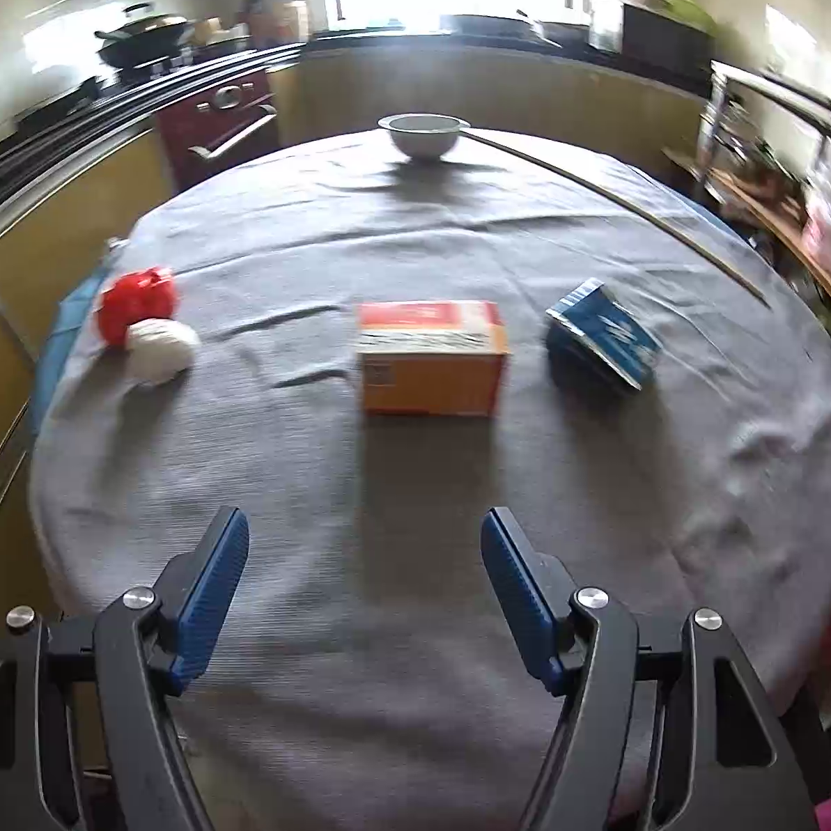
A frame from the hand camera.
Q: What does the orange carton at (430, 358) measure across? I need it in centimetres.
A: 8.1 cm
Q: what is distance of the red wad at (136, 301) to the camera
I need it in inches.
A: 12.0 in
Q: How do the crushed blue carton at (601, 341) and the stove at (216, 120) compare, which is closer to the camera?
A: The crushed blue carton
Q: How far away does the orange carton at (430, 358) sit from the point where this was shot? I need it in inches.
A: 8.7 in
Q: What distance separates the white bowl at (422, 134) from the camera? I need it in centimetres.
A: 47.1 cm
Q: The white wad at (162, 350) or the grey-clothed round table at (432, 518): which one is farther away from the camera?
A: The white wad
